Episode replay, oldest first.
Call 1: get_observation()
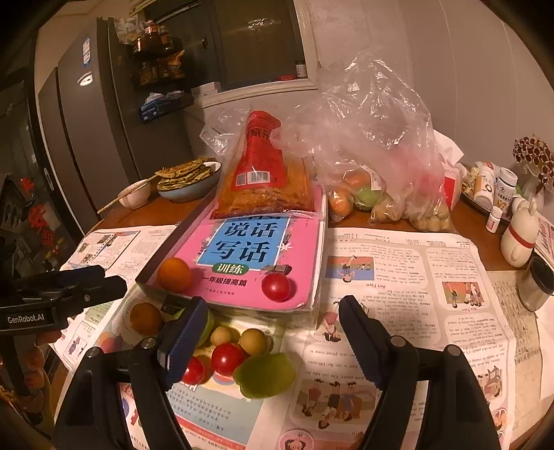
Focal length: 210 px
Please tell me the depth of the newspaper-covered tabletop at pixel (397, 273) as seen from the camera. approximately 231 mm
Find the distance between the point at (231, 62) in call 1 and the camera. approximately 1004 mm
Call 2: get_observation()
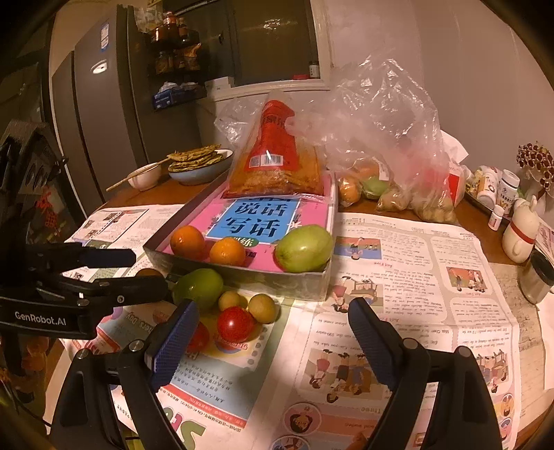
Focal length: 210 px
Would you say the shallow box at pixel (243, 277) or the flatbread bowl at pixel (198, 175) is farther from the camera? the flatbread bowl
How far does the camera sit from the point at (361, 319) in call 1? approximately 92 mm
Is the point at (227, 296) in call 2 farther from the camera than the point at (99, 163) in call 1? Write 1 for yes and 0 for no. 0
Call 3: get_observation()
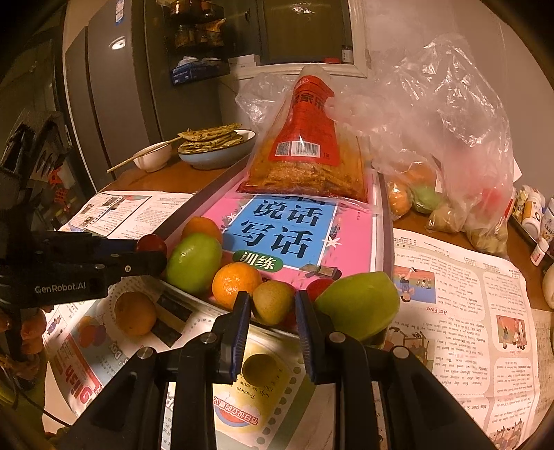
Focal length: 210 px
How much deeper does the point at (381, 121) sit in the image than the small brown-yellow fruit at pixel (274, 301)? approximately 103 mm
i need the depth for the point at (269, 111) approximately 398 mm
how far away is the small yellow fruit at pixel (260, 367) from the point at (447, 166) approximately 287 mm
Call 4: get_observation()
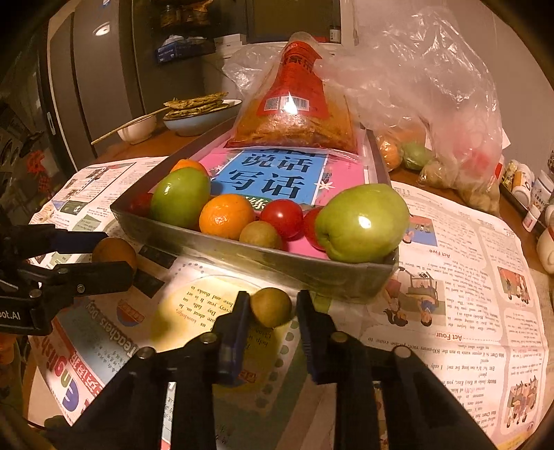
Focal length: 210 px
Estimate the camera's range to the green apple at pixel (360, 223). approximately 89 mm
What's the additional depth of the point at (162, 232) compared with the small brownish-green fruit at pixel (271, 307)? approximately 25 mm
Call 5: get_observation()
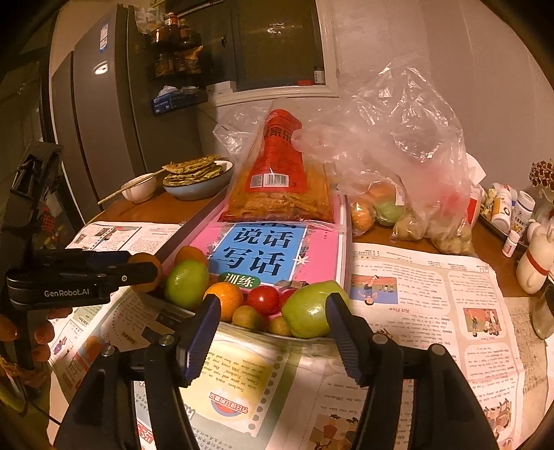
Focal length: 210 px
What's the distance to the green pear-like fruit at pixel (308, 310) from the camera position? approximately 136 mm
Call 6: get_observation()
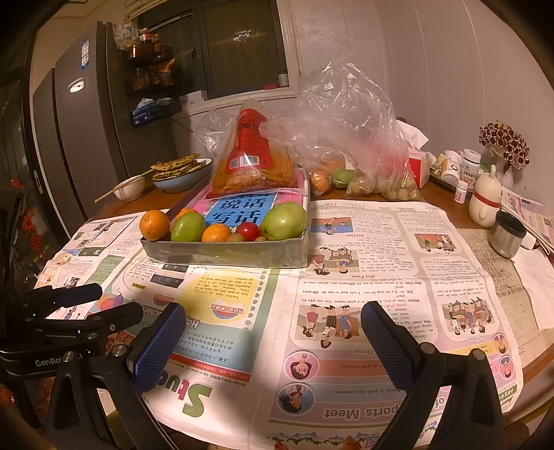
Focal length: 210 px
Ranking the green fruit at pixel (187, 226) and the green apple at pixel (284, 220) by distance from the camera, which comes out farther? the green fruit
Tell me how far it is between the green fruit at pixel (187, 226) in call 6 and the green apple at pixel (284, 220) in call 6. approximately 123 mm
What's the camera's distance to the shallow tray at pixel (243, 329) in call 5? approximately 153 mm
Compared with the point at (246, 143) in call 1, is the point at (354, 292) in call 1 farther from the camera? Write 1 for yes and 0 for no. 0
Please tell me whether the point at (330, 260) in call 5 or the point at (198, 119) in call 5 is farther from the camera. the point at (198, 119) in call 5
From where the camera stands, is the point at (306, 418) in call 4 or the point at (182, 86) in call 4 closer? the point at (306, 418) in call 4
